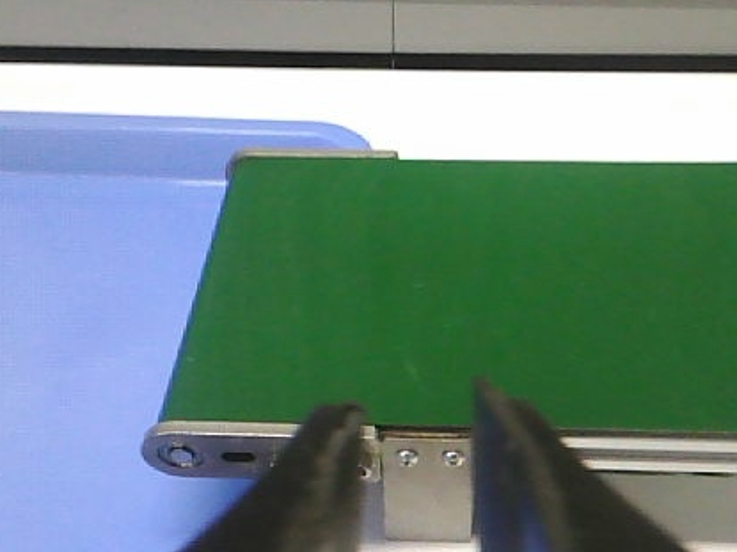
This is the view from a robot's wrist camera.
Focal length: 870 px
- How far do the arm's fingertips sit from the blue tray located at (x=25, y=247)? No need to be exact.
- 39 centimetres.
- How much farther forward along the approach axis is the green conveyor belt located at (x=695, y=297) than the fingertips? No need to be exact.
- 22 centimetres.
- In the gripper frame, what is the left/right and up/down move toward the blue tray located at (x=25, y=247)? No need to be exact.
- 19 centimetres left, 8 centimetres down.
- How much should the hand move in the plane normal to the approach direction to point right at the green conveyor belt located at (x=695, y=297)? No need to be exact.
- 11 centimetres right, 6 centimetres down.
